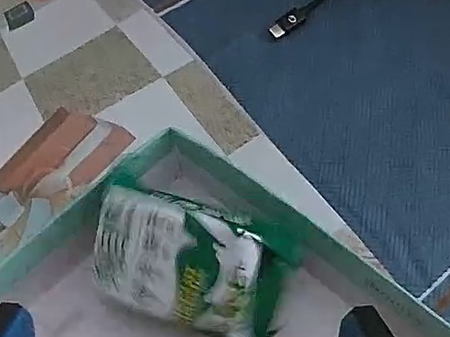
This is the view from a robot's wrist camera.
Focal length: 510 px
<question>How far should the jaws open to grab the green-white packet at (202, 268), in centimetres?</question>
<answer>4.3cm</answer>
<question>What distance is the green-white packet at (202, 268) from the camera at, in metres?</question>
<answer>0.175m</answer>
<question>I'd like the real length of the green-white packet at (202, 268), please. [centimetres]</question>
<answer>7.2cm</answer>
